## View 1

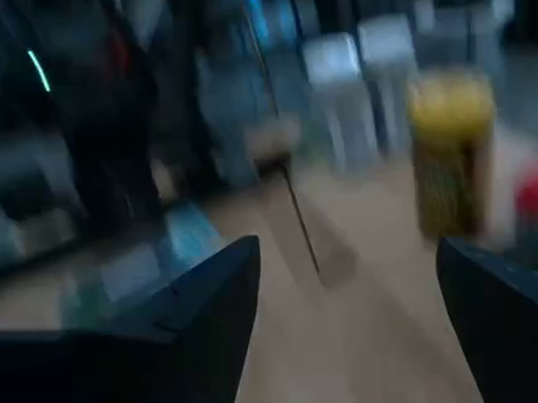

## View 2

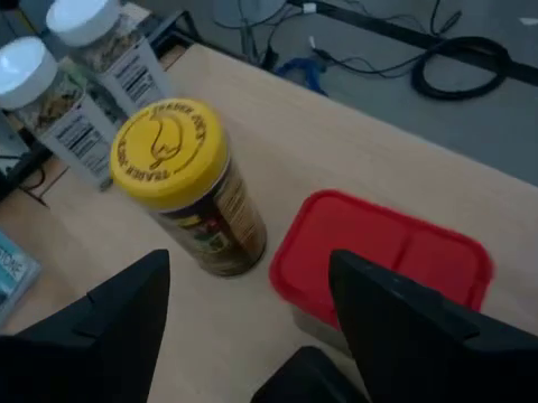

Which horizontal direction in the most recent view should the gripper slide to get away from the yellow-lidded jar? Right.
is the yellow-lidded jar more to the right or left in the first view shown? Right.
